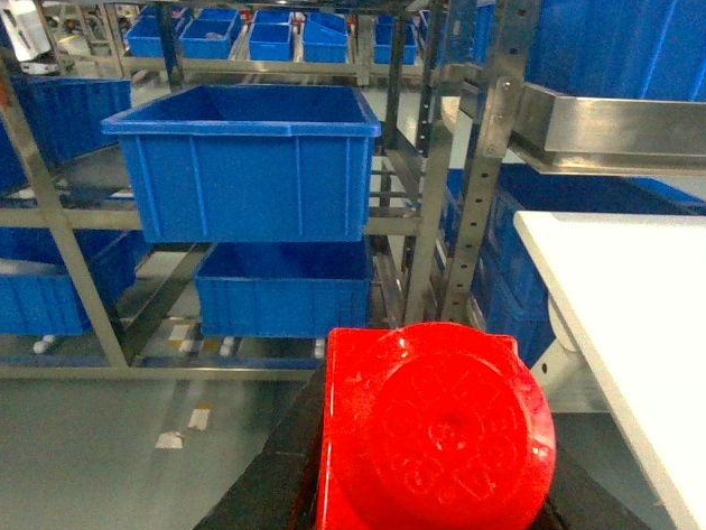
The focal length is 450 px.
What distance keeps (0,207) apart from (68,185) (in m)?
0.113

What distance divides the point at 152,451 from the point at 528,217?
1.087m

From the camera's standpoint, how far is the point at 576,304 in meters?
0.532

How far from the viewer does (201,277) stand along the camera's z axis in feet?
3.510

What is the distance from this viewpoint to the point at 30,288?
106.3 centimetres

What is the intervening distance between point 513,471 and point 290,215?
0.599 metres

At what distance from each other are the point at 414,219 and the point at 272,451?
2.517ft

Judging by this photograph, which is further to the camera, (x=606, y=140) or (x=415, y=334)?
(x=606, y=140)

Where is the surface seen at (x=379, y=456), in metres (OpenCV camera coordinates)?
(0.004, 0.026, 0.059)

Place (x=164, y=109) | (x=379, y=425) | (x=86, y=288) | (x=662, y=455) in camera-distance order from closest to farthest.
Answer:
1. (x=379, y=425)
2. (x=662, y=455)
3. (x=164, y=109)
4. (x=86, y=288)

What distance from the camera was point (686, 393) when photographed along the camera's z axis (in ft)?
1.380

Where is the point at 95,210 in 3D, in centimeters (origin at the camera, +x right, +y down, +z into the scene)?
(-45.2, -9.6, 79.6)

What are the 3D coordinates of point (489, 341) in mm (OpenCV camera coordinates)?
(21, 12, 70)

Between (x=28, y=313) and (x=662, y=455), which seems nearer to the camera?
(x=662, y=455)

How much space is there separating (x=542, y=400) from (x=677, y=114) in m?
0.688

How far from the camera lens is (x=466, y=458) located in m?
0.060

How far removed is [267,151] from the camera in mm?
593

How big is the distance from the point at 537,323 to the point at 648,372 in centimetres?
42.9

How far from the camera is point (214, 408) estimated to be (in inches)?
50.74

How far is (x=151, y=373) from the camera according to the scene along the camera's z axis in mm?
1062

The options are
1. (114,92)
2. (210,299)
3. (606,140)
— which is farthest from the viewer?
(114,92)

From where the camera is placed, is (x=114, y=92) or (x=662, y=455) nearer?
(x=662, y=455)

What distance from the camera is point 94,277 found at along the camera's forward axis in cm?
90.3
